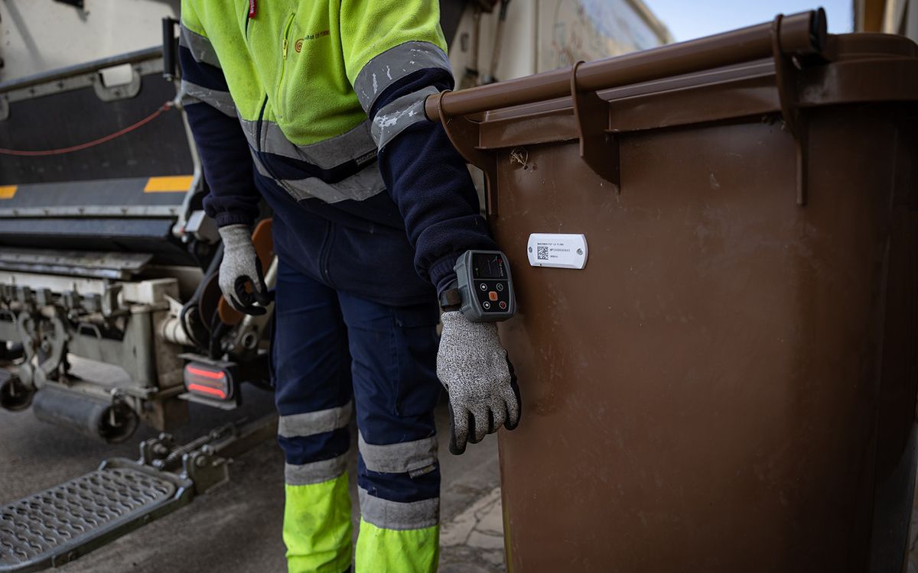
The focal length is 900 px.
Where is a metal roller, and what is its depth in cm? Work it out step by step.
Position in the image: (86, 414)
Opposite edges: (32, 399), (136, 428)
Apparent span = sqrt((136 - 32)^2 + (428 - 399)^2) = 108 px
True span ≈ 27.7 cm
Depth = focal length * true span / apparent span = 900 * 27.7 / 108 = 230.8 cm
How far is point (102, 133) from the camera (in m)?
2.575
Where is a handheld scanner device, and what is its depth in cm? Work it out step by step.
Position in the image: (485, 286)
Opposite edges: (476, 250), (494, 321)
Apparent span = sqrt((494 - 476)^2 + (321 - 250)^2) = 73 px
True span ≈ 10.0 cm
Depth = focal length * true span / apparent span = 900 * 10.0 / 73 = 123.3 cm
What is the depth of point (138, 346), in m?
2.326
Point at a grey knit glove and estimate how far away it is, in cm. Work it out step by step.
Position in the image: (476, 380)
Opposite edges: (460, 312), (483, 437)
Apparent span = sqrt((483 - 460)^2 + (437 - 312)^2) = 127 px
True span ≈ 18.0 cm
Depth = focal length * true span / apparent span = 900 * 18.0 / 127 = 127.6 cm
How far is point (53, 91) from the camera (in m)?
2.568
